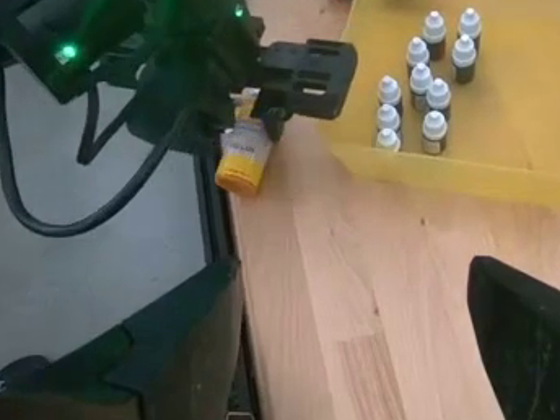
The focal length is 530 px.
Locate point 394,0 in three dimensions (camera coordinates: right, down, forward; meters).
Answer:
(0.103, -0.187, 0.458)

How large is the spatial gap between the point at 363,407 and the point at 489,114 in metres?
0.242

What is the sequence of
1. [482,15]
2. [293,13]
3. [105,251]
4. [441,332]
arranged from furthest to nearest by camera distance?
[105,251] > [293,13] > [482,15] > [441,332]

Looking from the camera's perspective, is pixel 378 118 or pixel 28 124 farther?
pixel 28 124

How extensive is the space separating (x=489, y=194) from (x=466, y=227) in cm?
2.9

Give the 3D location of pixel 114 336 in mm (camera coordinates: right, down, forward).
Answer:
(-21, 16, 70)

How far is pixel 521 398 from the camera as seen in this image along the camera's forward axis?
0.084 metres

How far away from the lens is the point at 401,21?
45.6cm

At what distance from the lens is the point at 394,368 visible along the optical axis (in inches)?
14.28

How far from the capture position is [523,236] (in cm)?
36.8

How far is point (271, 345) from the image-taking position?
1.293 ft

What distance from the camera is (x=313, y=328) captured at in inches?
15.35

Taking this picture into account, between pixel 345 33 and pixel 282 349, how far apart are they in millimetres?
249

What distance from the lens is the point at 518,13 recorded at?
428 mm

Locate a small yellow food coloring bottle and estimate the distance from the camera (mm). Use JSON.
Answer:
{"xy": [241, 158], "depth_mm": 420}

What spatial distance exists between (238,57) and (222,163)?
112mm

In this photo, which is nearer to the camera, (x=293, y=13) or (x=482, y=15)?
(x=482, y=15)

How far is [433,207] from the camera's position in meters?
0.394
